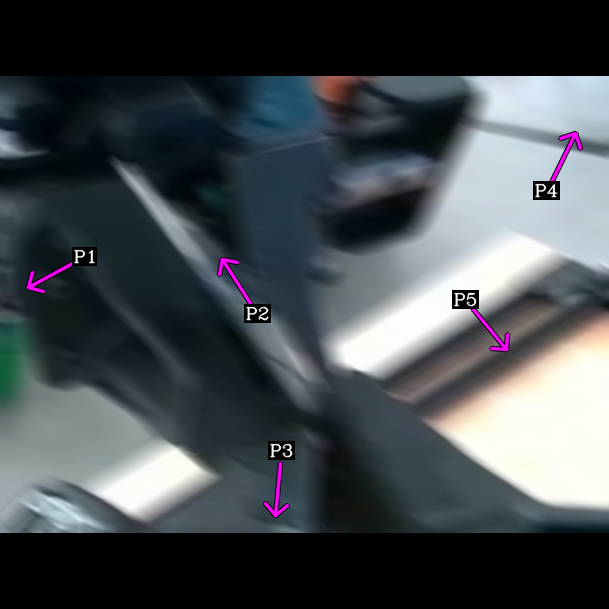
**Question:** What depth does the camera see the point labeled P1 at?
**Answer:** Roughly 11.9 cm.

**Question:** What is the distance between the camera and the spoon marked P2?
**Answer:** Roughly 13.0 cm.

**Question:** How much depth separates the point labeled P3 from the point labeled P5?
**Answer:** Roughly 56.5 cm.

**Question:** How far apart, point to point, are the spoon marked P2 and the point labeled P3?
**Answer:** Roughly 7.7 cm.

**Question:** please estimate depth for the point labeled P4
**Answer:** Roughly 280.2 cm.

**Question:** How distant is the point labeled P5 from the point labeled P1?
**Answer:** Roughly 56.9 cm.

